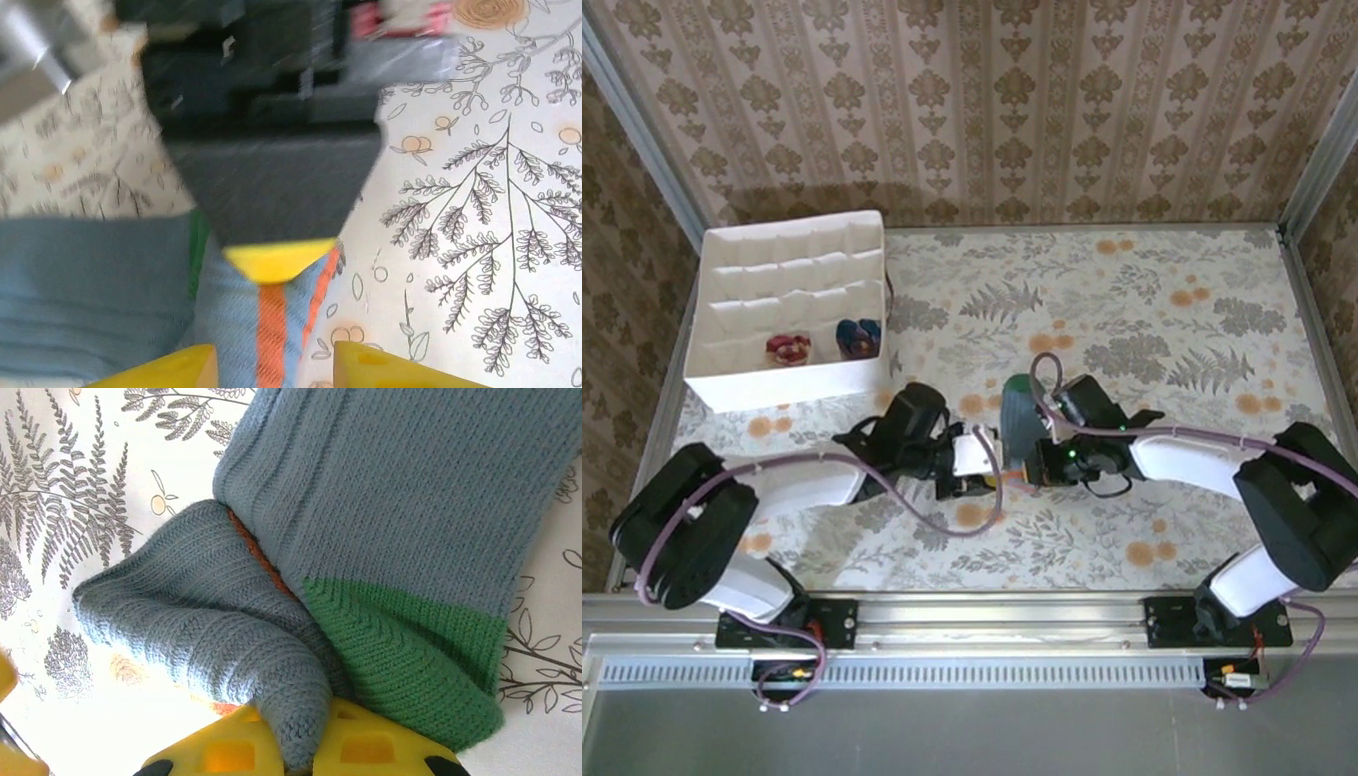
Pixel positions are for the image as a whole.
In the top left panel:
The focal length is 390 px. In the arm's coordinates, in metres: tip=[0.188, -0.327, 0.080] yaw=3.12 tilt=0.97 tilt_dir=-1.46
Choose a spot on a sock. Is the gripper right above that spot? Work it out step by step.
Sock: at (72, 289)
Spot straight below the gripper: (295, 381)
Offset right in the image ≈ -0.103 m
Offset up in the image ≈ 0.044 m
Image right, in the arm's axes = (cos(yaw), sin(yaw)) = (cos(3.12), sin(3.12)) = (-1.000, 0.022)
Image up, in the arm's axes = (-sin(yaw), cos(yaw)) = (-0.022, -1.000)
Move = offset right × image right + offset up × image up = -0.103 × (-1.000, 0.022) + 0.044 × (-0.022, -1.000) = (0.102, -0.046) m
Target = tip + move = (0.188, -0.327) + (0.102, -0.046) = (0.290, -0.373) m
Length of the move = √(0.102² + (-0.046)²) = 0.112 m
Lined up (within 0.02 m)? 0.112 ≥ 0.02, so no
